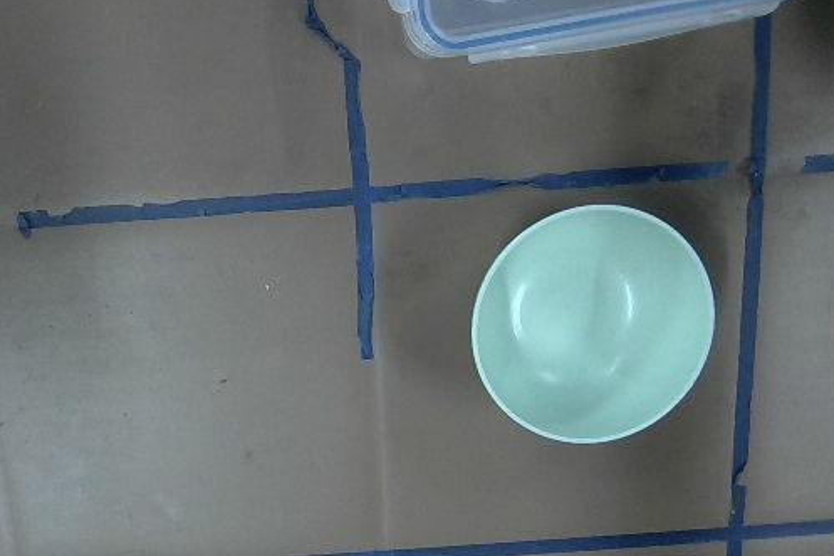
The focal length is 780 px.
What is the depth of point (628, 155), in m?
0.47
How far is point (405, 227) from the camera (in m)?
0.47
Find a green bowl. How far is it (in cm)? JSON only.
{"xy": [594, 311], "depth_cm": 48.0}
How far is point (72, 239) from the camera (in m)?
0.47
